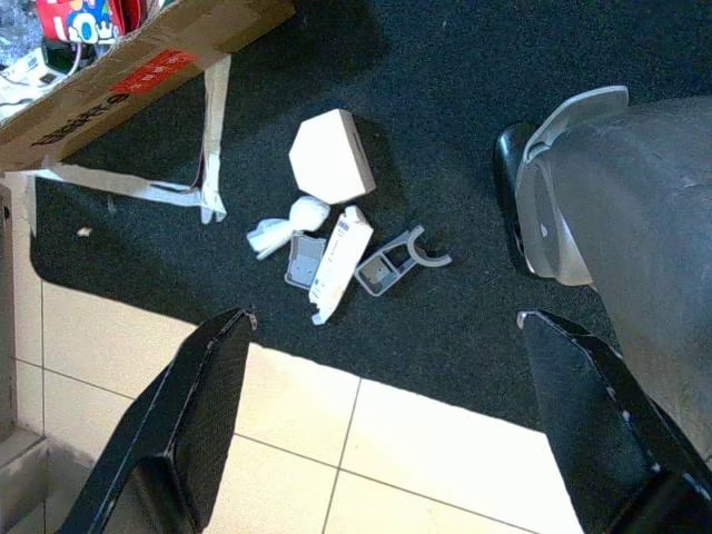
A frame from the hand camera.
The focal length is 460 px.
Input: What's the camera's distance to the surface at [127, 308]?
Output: roughly 0.740 m
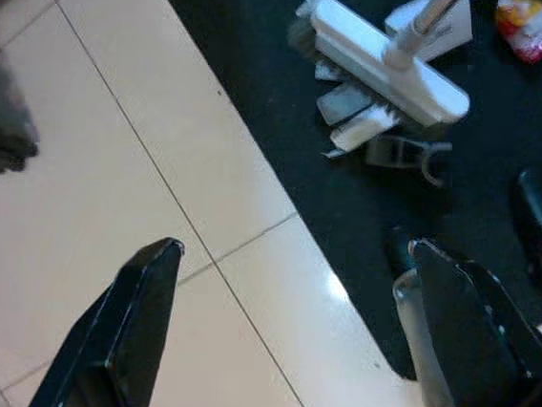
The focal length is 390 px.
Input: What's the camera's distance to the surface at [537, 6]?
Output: roughly 0.523 m
